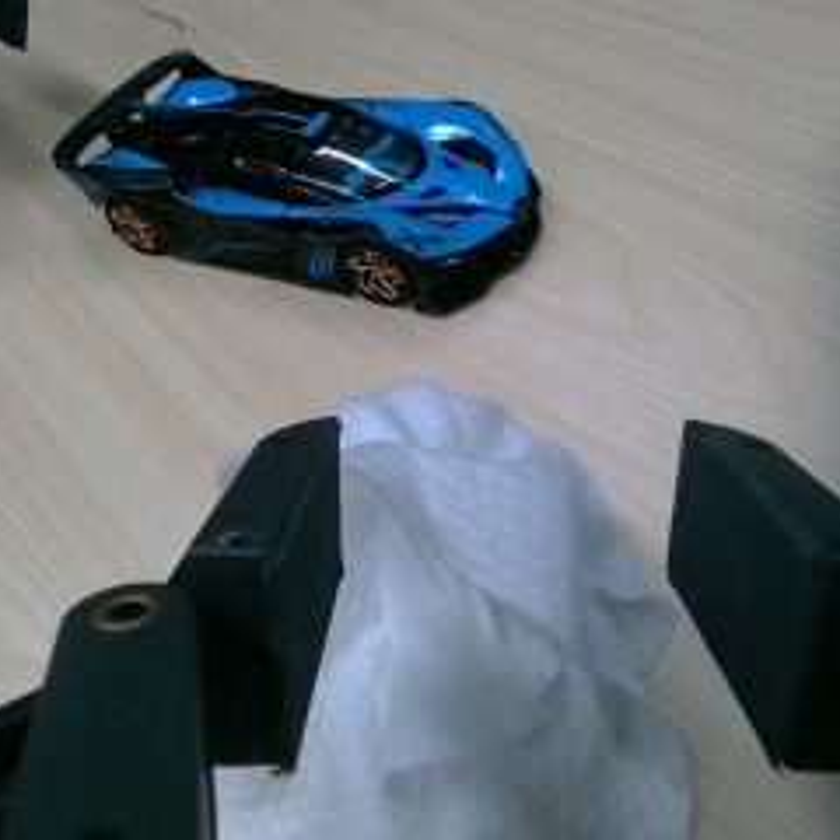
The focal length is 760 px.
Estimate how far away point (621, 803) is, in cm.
12.8
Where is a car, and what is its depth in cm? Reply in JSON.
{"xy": [355, 197], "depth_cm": 21.1}
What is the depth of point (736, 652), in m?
0.084
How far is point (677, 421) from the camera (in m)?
0.176
